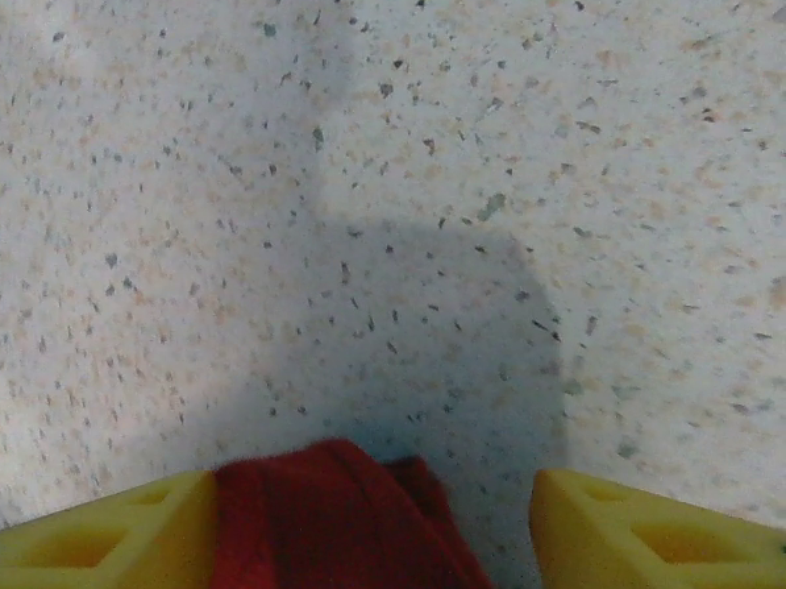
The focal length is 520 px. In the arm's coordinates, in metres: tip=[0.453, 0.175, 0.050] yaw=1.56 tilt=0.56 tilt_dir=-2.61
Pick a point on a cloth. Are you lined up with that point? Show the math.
Cloth: pixel (333, 532)
Spot straight below the gripper: (397, 472)
Gap right in the picture ≈ -0.009 m
Gap up in the picture ≈ -0.008 m
Picture right, in the arm's axes = (cos(yaw), sin(yaw)) = (cos(1.56), sin(1.56)) = (0.011, 1.000)
Picture up, in the arm's axes = (-sin(yaw), cos(yaw)) = (-1.000, 0.011)
Move = gap right · picture right + gap up · picture up = -0.009 · (0.011, 1.000) + (-0.008) · (-1.000, 0.011) = (0.008, -0.009) m
New position = tip + move = (0.453, 0.175) + (0.008, -0.009) = (0.461, 0.166) m
Distance to move = √(0.008² + (-0.009)²) = 0.012 m
Lined up (within 0.02 m)? 0.012 < 0.02, so yes
